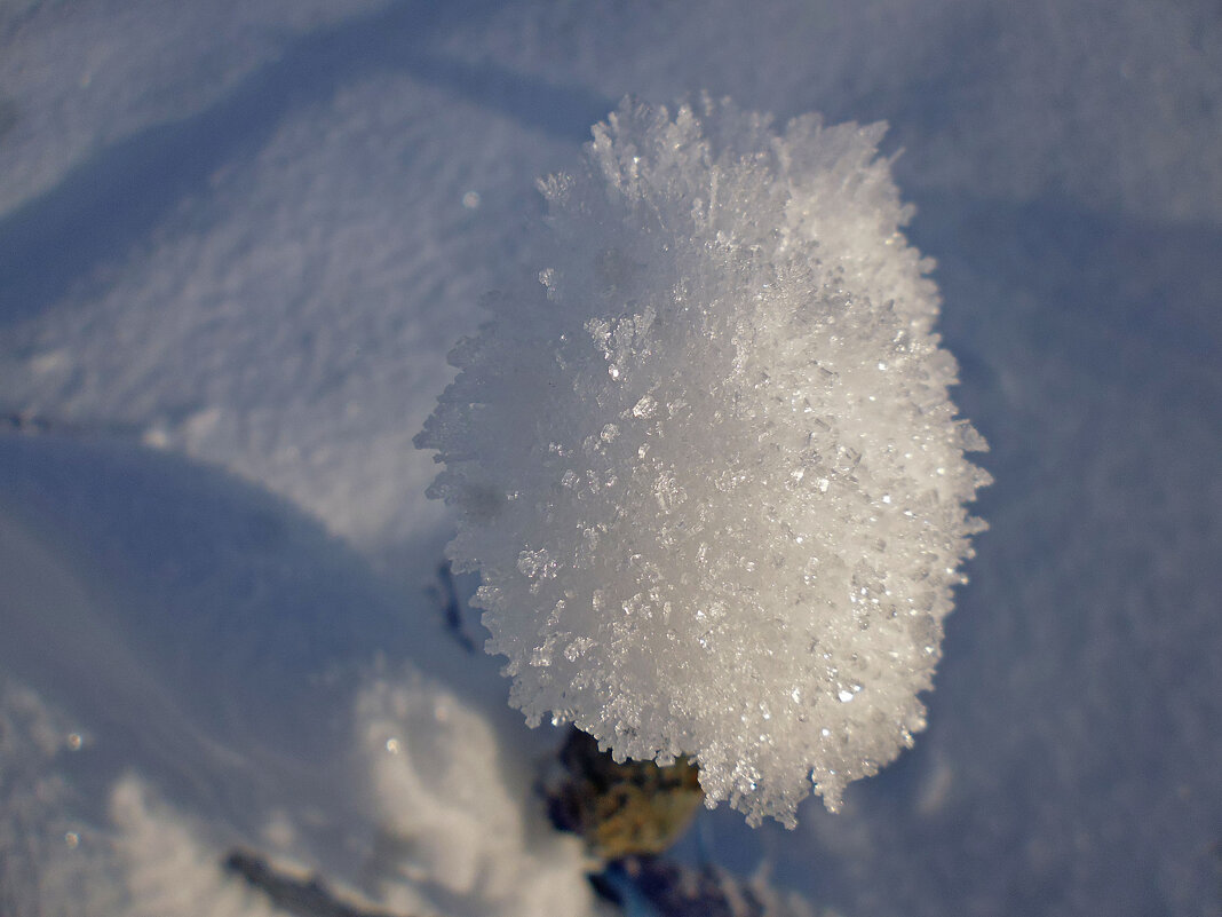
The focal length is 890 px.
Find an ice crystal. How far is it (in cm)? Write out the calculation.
Pixel: (715, 456)
Edges: (700, 104), (750, 819)
Size in pixels = √((750 - 700)² + (819 - 104)²) = 717 px
Physical size ≈ 5.5 cm
Depth = focal length · physical size / size in pixels = 890 · 5.5 / 717 = 6.8 cm
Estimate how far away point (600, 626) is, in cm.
6.6
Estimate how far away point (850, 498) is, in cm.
6.8
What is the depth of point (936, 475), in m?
0.07
